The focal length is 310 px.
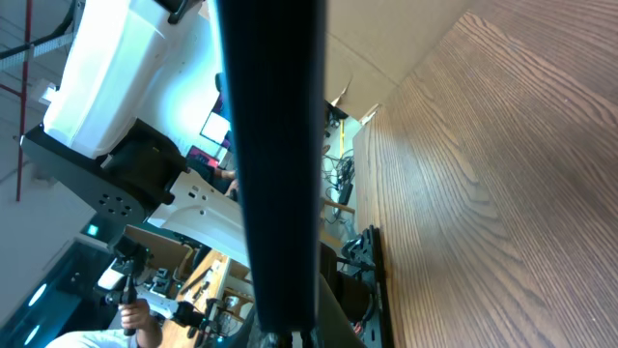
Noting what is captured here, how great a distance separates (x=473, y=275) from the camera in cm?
37.7

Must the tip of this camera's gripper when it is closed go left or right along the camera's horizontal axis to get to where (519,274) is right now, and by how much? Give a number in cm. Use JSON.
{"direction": "right", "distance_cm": 22.8}

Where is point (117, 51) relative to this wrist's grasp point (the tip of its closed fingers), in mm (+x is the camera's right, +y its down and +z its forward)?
(-138, -123, 132)

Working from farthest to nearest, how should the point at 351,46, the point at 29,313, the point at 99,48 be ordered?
1. the point at 29,313
2. the point at 351,46
3. the point at 99,48

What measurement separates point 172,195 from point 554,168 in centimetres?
42.9

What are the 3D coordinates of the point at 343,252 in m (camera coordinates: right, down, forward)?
(0.073, 0.159, 0.623)

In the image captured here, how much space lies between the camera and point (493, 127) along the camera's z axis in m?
0.467

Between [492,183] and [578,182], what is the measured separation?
10.0 centimetres

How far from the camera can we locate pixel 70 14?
3.068 metres

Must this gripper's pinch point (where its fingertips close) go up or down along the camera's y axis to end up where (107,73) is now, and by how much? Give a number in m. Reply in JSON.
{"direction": "up", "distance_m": 0.111}

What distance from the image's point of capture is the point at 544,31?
18.62 inches

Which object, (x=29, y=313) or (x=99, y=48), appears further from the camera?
(x=29, y=313)

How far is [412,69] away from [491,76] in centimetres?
30.6

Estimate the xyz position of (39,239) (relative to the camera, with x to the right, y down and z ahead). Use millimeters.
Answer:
(-3583, 893, 4162)

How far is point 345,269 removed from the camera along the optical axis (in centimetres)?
58.7

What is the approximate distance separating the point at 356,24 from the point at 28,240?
5204mm

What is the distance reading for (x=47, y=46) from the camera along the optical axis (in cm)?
319.0

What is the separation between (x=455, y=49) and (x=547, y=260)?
0.513 meters

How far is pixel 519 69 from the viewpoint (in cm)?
47.9

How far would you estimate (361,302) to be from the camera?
0.469 metres

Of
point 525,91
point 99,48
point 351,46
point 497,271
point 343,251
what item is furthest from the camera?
point 351,46

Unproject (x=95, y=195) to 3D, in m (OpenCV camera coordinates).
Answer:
(-0.213, 0.023, 0.313)

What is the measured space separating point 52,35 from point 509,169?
4186 millimetres

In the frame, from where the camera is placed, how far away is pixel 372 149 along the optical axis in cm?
78.6

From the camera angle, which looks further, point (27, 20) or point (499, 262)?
point (27, 20)

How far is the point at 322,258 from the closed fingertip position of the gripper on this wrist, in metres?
0.359
